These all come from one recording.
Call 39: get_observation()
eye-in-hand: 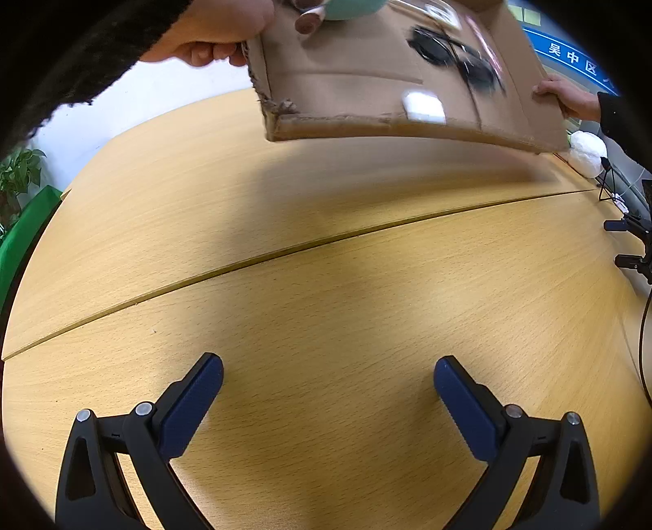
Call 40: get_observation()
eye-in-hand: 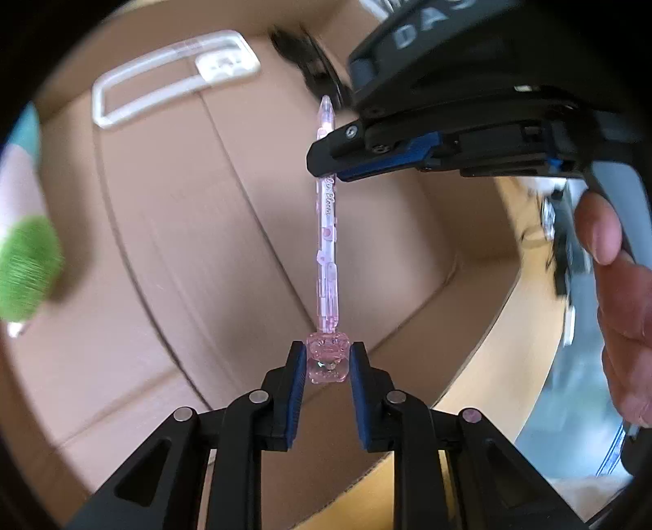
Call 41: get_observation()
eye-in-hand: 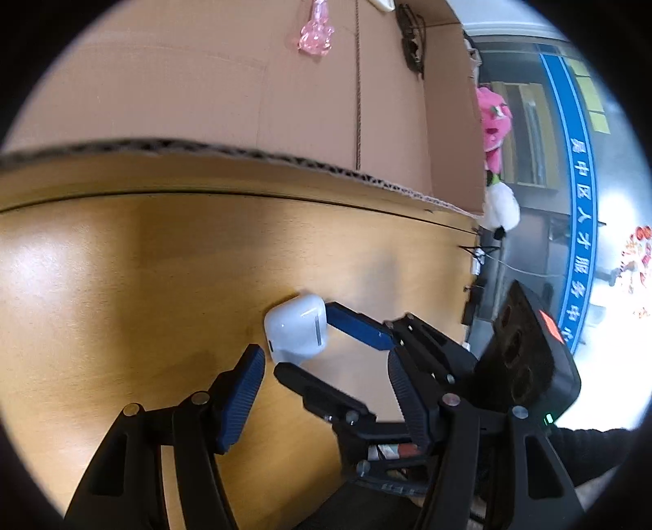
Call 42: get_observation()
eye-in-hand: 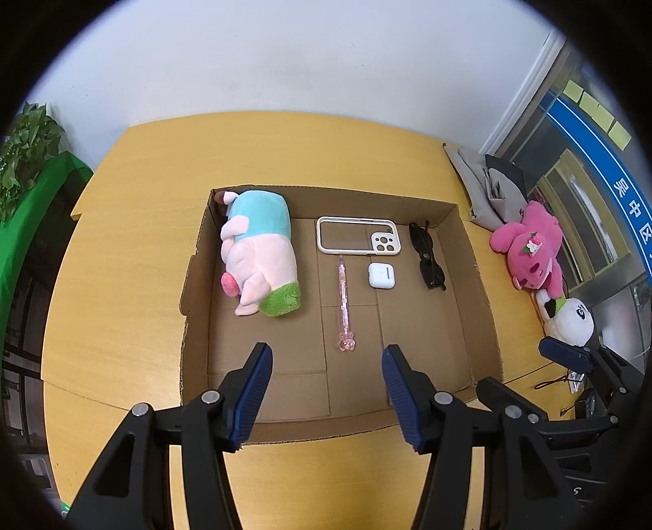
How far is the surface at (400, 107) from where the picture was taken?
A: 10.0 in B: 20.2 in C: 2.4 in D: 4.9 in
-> B
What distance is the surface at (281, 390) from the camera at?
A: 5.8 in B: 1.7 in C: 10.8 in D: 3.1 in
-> C
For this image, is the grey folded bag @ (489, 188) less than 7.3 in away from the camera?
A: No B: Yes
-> A
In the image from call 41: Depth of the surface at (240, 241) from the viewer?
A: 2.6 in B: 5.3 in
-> B
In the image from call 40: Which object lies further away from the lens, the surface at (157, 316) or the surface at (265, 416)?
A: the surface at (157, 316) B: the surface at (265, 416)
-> A
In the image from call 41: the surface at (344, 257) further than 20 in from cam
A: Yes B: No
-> B
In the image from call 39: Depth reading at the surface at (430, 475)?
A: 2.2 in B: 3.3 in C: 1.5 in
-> B
